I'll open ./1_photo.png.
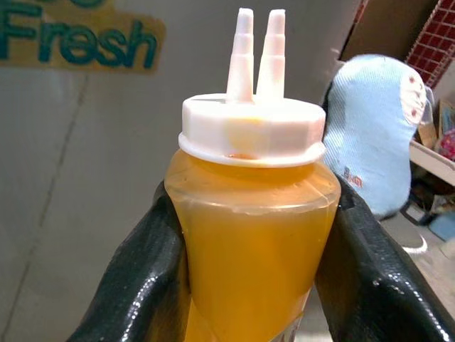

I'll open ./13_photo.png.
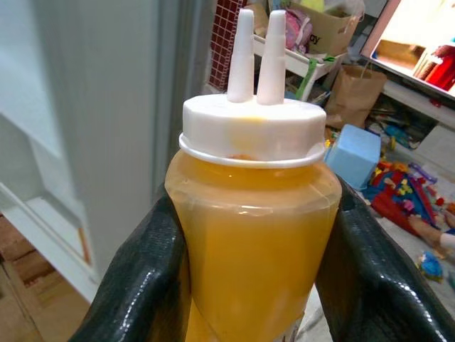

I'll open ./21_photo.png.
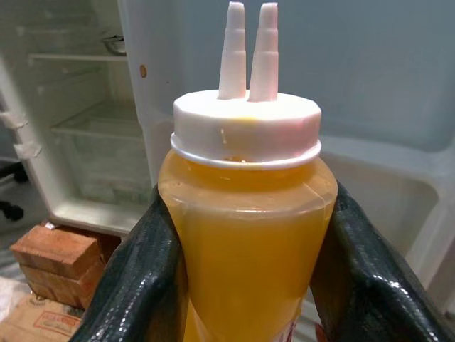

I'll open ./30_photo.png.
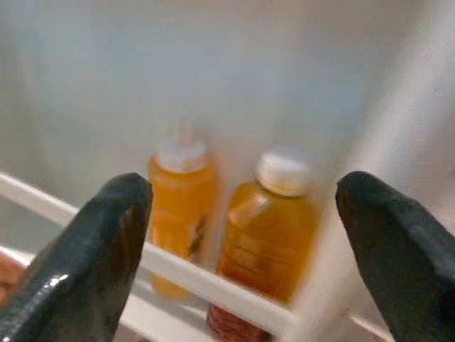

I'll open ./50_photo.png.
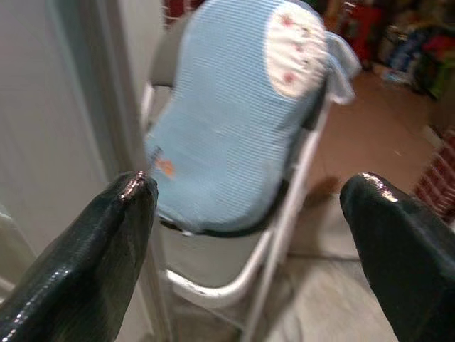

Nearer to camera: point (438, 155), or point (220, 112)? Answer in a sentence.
The nearer one is point (220, 112).
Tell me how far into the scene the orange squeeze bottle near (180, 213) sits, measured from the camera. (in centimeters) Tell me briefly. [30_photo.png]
Estimated at 24.6cm.
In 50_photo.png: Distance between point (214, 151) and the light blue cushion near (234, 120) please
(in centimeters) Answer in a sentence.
My estimate is 6.8cm.
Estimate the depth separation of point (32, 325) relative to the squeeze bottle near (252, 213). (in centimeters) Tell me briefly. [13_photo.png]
70.3cm, approximately.
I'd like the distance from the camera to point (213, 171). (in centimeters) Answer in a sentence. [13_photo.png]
Its depth is about 6.4cm.
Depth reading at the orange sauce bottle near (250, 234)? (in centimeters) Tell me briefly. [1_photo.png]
Estimated at 6.0cm.
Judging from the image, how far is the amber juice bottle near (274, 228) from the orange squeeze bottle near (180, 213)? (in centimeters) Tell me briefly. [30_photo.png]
roughly 9.3cm
